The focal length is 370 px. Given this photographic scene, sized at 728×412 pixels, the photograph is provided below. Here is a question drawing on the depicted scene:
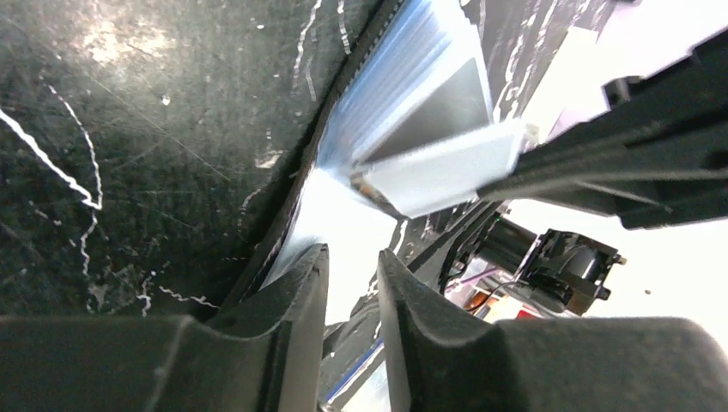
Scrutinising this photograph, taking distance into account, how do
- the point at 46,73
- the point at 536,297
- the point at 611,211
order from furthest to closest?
the point at 536,297 → the point at 611,211 → the point at 46,73

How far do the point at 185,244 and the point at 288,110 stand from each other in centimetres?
4.7

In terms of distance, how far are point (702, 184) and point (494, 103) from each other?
14.5 cm

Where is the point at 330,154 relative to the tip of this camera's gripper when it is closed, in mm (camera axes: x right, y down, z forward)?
(-7, -36, -25)

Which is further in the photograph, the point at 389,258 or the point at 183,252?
the point at 389,258

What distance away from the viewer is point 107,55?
0.07m

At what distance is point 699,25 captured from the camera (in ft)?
1.62

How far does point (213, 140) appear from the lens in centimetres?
9.2

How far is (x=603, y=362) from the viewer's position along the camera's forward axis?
3.2 cm

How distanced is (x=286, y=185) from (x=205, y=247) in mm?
32

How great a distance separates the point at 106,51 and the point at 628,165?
0.17 m

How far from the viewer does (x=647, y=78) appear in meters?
0.18

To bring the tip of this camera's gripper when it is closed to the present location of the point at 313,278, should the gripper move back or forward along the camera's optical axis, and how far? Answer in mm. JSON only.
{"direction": "back", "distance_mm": 40}

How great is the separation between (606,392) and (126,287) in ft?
0.33

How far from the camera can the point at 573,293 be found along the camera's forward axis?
398 mm

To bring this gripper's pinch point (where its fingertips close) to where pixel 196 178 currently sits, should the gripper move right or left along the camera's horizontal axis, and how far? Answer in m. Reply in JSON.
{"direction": "left", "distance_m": 0.039}

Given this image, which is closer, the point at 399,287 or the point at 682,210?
the point at 399,287

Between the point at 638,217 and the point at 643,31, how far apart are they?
0.51m

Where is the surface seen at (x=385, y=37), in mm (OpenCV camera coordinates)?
(9, -55, 117)

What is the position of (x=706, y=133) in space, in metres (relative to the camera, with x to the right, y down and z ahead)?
(0.123, -0.027, 0.129)

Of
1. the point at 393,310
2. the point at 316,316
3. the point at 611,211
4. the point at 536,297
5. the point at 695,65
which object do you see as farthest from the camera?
the point at 536,297

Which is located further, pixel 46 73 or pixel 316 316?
pixel 316 316

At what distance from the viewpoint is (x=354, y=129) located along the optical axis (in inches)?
4.73

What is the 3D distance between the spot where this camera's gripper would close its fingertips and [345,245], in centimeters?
2.6

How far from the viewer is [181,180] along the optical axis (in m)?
0.09

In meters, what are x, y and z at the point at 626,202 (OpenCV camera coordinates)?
(0.133, -0.003, 0.181)

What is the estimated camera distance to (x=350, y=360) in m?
0.30
